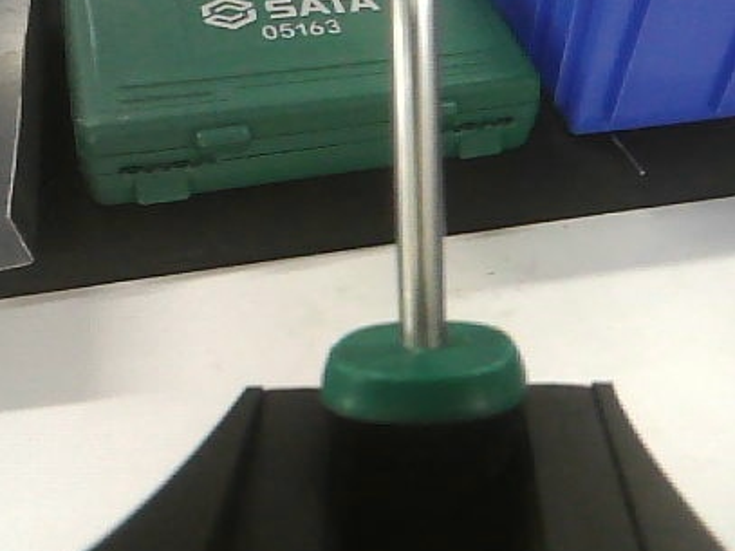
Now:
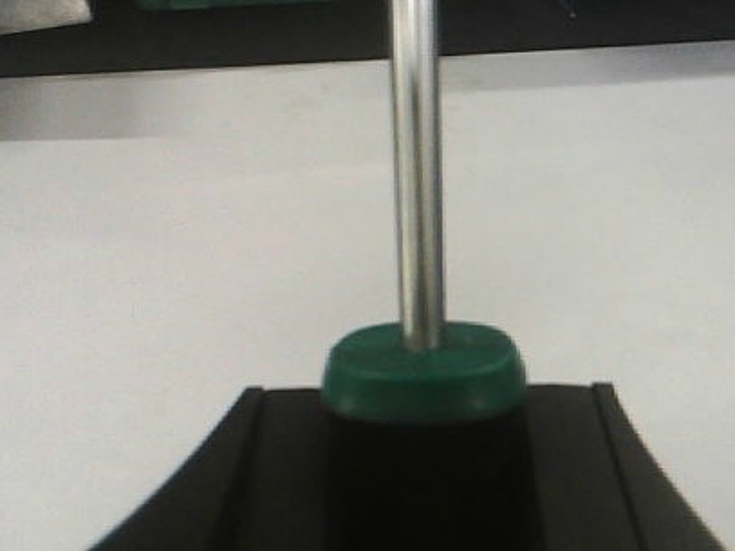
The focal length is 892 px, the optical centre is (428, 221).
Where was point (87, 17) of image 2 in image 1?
[26, 259]
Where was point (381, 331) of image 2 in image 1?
on the gripper
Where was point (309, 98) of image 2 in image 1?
[322, 310]
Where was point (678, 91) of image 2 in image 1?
out of view
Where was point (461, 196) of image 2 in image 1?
hidden
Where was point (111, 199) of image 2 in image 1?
[65, 511]
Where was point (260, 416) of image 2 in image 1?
on the gripper
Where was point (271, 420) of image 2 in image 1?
on the gripper
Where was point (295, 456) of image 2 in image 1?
on the gripper
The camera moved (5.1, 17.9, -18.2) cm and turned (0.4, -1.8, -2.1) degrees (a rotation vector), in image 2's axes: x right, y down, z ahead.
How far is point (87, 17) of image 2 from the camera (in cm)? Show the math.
In image 1: (26, 259)
Lens distortion: small
With the camera's turn undone = (26, 259) rotated by (-0.4, 1.8, 2.1) degrees = (58, 251)
Shift in y = 251 − 17 = 234 px
Pixels from centre = 251 − 221 = 30 px
Depth = (focal length × move down − pixels from centre × move ahead) / shift = (892 × 17.9 − 30 × (-18.2)) / 234 = (15966.8 − (-546)) / 234 = 16512.8 / 234 = 70.6 cm
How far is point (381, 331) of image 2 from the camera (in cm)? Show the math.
In image 1: it moves with the camera, so can't triangulate
Depth by eye ≈ 11.8 cm
